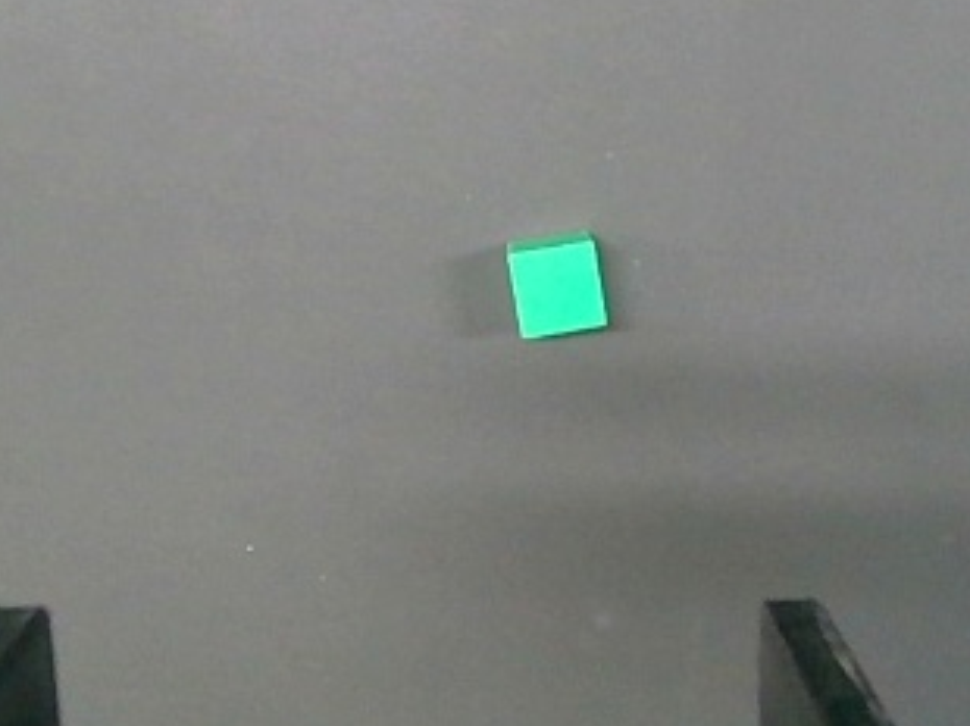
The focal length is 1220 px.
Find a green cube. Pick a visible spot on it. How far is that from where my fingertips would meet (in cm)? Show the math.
Where the fingertips would meet: pixel (412, 684), depth ≈ 16.4 cm
Green cube: pixel (558, 283), depth ≈ 49.6 cm
Ahead = object depth - fingertip depth = 49.6 - 16.4 = 33.2 cm
Right of the fingertips ≈ 3.9 cm
Down from the fingertips ≈ -3.9 cm
Straight-line distance = √(ahead² + right² + down²) = √(33.2² + 3.9² + (-3.9)²) = 33.7 cm
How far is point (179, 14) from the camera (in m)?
0.504
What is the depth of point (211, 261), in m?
0.517
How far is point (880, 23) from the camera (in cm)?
50.7
